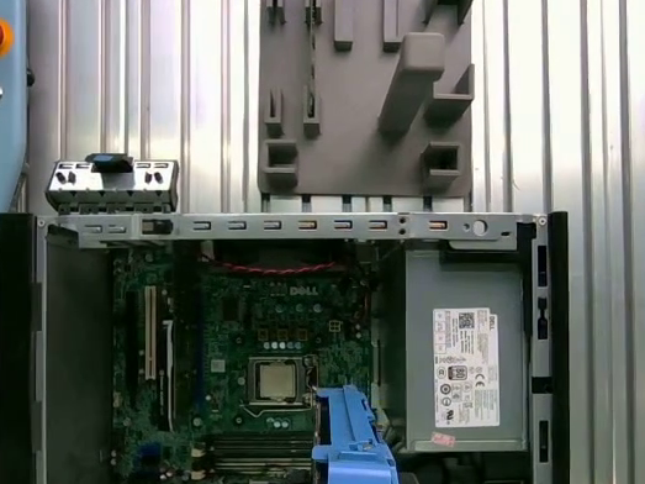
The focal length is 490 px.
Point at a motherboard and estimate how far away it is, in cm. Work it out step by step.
Position in the image: (228, 347)
Edges: (114, 381), (369, 383)
Size in the image = √((369 - 114)² + (383 - 381)²) = 255 px
True size ≈ 23.9 cm
Distance from the camera = focal length · true size / size in the image = 490 · 23.9 / 255 = 45.9 cm
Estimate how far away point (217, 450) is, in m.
0.45
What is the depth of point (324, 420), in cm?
20.8
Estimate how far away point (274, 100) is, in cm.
46.0
